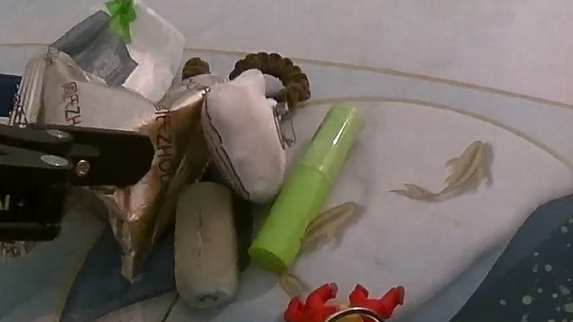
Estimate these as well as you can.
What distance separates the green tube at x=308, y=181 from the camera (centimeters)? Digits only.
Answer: 19.8
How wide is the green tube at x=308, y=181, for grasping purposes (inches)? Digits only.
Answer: 0.7
